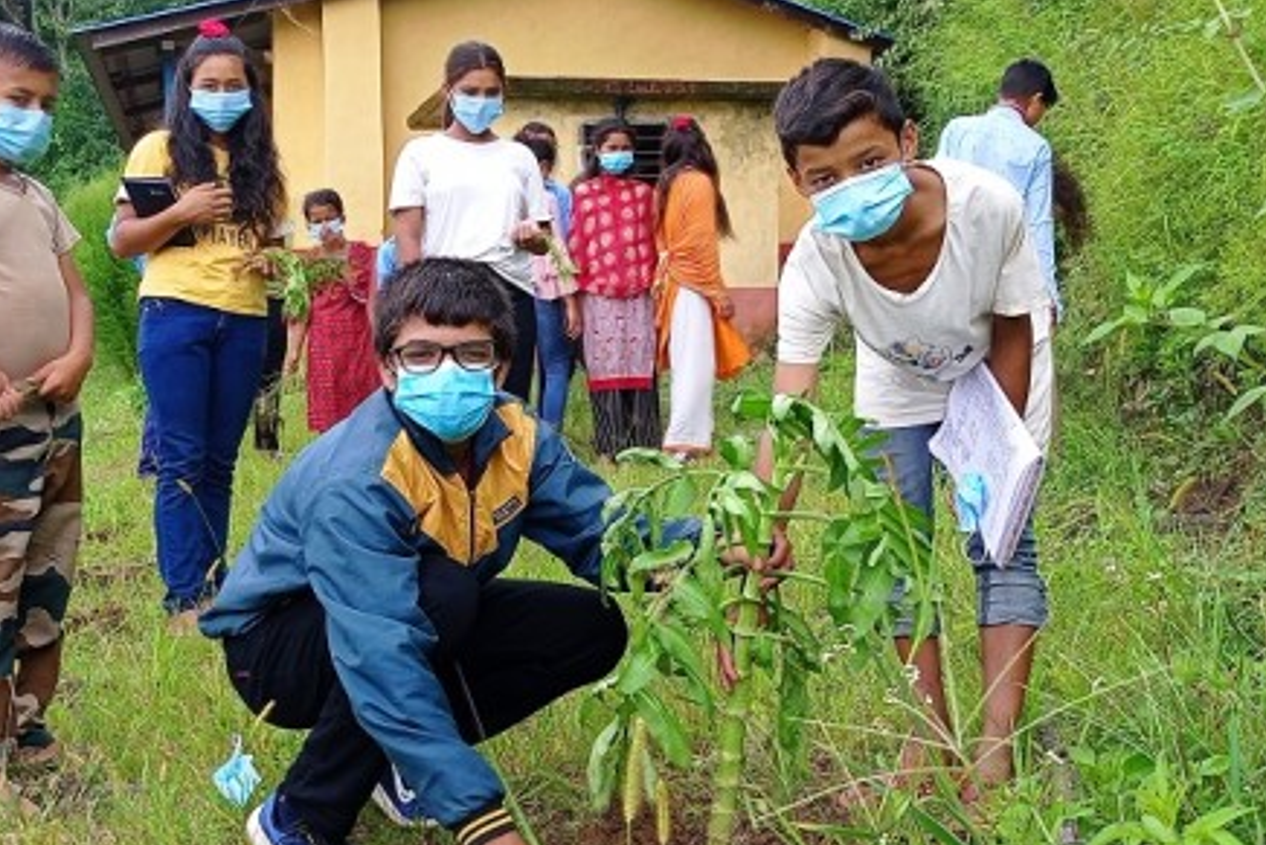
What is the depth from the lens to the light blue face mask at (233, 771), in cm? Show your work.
Opposite edges: (238, 736), (241, 806)
Actual size across the view ≈ 13.2 cm
Apparent size = √((241 − 238)² + (806 − 736)²) = 70 px
Focal length ≈ 1570 px
Distance from the camera = focal length × actual size / apparent size = 1570 × 13.2 / 70 = 296.1 cm
